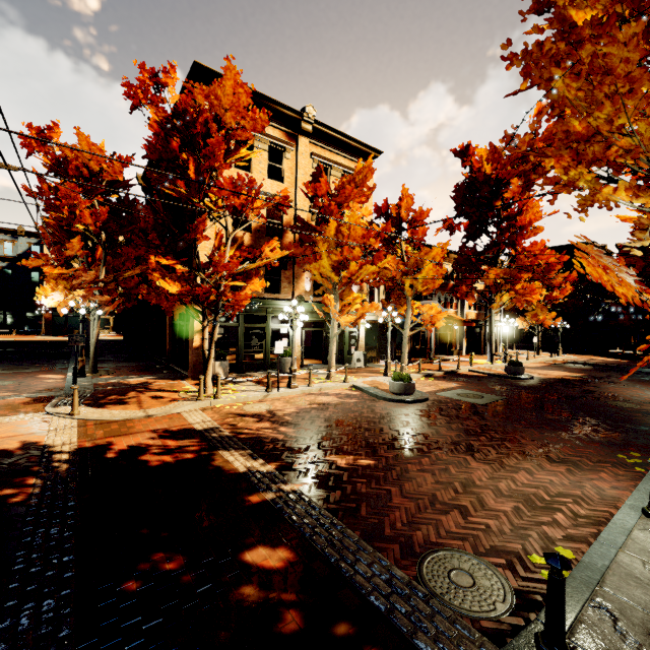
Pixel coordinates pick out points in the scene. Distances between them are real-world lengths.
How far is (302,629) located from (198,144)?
1219 cm

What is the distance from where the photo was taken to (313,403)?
11.7 m

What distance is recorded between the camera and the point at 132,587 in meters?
3.56

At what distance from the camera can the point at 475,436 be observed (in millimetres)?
8750

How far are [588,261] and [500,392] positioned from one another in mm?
13608

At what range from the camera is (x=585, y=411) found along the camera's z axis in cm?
1162

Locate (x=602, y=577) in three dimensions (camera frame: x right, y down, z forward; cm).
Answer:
(318, 289, 372)

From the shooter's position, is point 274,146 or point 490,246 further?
point 490,246

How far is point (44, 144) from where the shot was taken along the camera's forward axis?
46.7 feet

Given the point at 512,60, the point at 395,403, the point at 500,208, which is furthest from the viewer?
the point at 500,208

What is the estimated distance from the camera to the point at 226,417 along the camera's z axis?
9742 mm

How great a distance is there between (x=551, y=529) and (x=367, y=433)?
4.52 m

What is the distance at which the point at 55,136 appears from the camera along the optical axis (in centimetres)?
1438

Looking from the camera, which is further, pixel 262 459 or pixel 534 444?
pixel 534 444

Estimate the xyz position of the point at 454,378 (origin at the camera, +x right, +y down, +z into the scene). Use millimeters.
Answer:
(7191, 2961, 18047)

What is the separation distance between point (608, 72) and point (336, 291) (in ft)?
41.8

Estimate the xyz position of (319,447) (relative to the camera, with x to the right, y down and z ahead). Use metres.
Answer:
(-0.13, 2.89, 7.68)

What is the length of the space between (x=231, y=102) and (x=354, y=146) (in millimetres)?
12010

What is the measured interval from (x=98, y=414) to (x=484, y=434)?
437 inches

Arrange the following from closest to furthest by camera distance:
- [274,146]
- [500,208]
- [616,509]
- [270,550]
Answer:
1. [270,550]
2. [616,509]
3. [274,146]
4. [500,208]

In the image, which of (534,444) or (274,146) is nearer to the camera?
(534,444)

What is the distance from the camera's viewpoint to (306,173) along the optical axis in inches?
715

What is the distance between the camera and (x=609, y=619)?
10.5 ft
